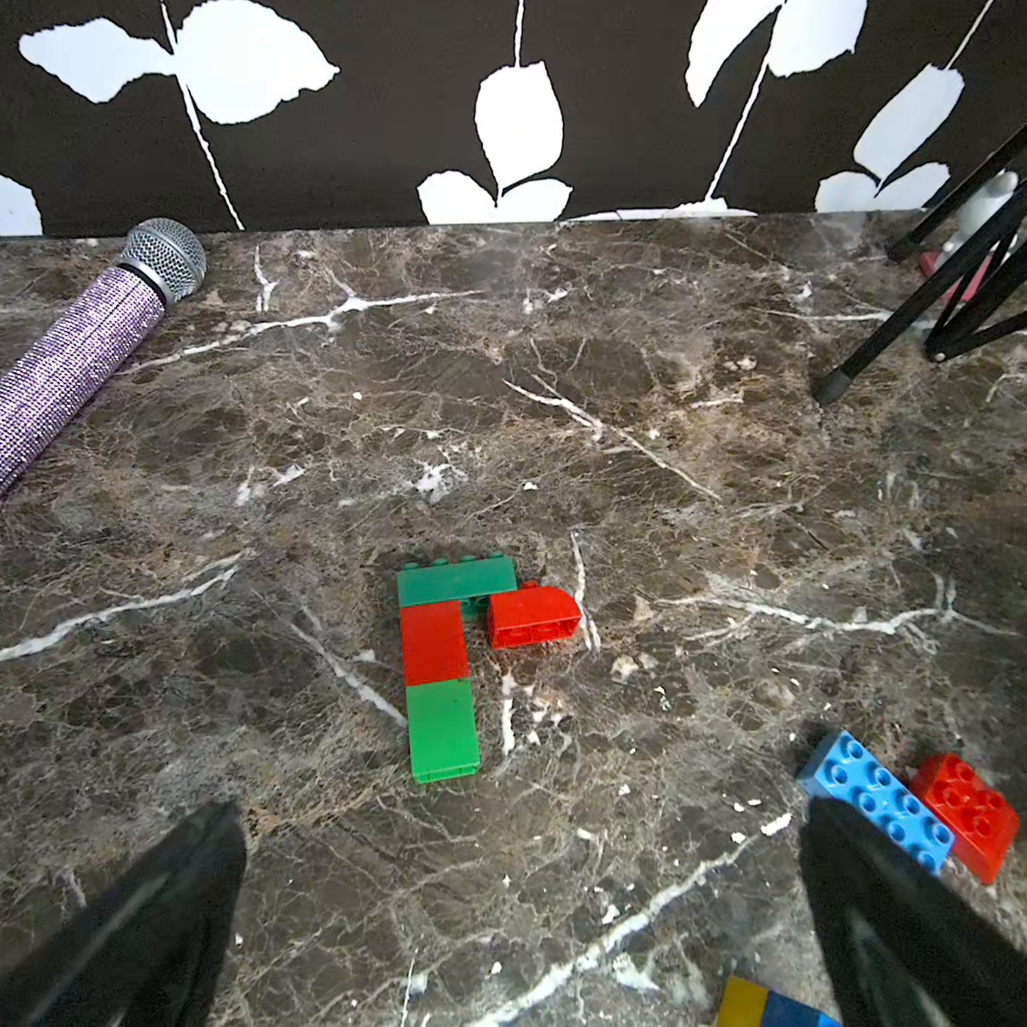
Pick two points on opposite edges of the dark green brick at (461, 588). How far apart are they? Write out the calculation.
Actual span: about 6.3 cm
Edges: (397, 596), (516, 582)
Apparent span = sqrt((516 - 397)^2 + (596 - 582)^2) = 120 px
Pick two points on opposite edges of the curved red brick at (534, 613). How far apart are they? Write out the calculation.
Actual span: about 4.9 cm
Edges: (488, 621), (579, 607)
Apparent span = sqrt((579 - 488)^2 + (621 - 607)^2) = 92 px
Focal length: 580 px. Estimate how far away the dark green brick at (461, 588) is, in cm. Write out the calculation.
Distance = focal length * actual span / apparent span = 580 * 6.3 / 120 = 30.4 cm
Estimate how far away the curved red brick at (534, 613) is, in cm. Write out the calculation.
Distance = focal length * actual span / apparent span = 580 * 4.9 / 92 = 30.9 cm
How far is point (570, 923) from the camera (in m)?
0.267
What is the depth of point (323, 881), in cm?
26.6
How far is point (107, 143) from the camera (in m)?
0.435
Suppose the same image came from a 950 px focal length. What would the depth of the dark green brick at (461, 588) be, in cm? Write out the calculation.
Distance = focal length * actual span / apparent span = 950 * 6.3 / 120 = 49.9 cm
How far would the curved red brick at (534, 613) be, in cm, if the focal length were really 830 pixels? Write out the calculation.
Distance = focal length * actual span / apparent span = 830 * 4.9 / 92 = 44.2 cm
